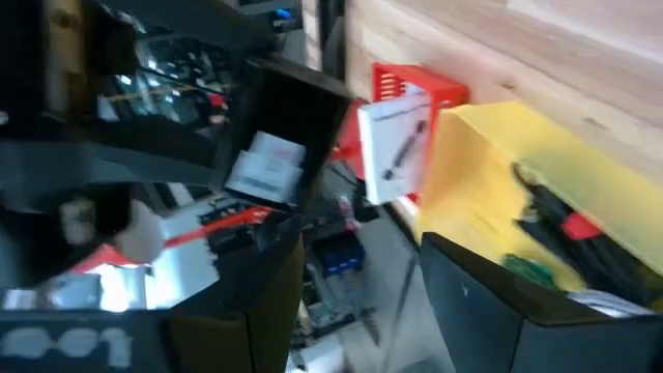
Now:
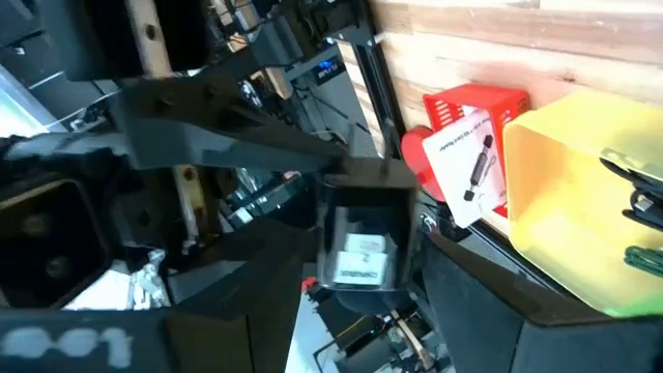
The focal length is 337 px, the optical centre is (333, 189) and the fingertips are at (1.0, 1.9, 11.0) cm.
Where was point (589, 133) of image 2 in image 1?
[512, 139]
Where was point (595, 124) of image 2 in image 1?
[519, 133]
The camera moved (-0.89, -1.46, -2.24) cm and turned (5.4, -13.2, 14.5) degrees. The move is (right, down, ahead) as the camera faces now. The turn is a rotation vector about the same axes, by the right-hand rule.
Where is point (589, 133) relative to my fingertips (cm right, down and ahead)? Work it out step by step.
In image 1: (512, 139)
Lens distortion: small
With the camera's turn undone = (512, 139) rotated by (-5.4, 13.2, -14.5) degrees = (604, 105)
Parallax in y = 105 − 133 = -28 px
Pixels from centre = 105 − 189 = -84 px
Depth = (focal length × move down − pixels from centre × move ahead) / parallax = (337 × (-1.46) − (-84) × (-2.24)) / (-28) = (-492.02 − 188.16) / (-28) = -680.18 / (-28) = 24.3 cm
Right of the camera ≈ 18.8 cm
Down from the camera ≈ -4.1 cm
Offset = (right, down, depth) − fingertips = (18.8, -4.1, 24.3) − (1.0, 1.9, 11.0) = (17.8, -6.0, 13.3) cm
If I closed now, would that point be between the fingertips? no
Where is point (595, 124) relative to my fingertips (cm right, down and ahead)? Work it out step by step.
In image 1: (519, 133)
Lens distortion: small
With the camera's turn undone = (519, 133) rotated by (-5.4, 13.2, -14.5) degrees = (611, 96)
Parallax in y = 96 − 124 = -28 px
Pixels from centre = 96 − 189 = -93 px
Depth = (focal length × move down − pixels from centre × move ahead) / parallax = (337 × (-1.46) − (-93) × (-2.24)) / (-28) = (-492.02 − 208.32) / (-28) = -700.34 / (-28) = 25.0 cm
Right of the camera ≈ 19.7 cm
Down from the camera ≈ -4.9 cm
Offset = (right, down, depth) − fingertips = (19.7, -4.9, 25.0) − (1.0, 1.9, 11.0) = (18.7, -6.8, 14.0) cm
If I closed now, would that point be between the fingertips? no
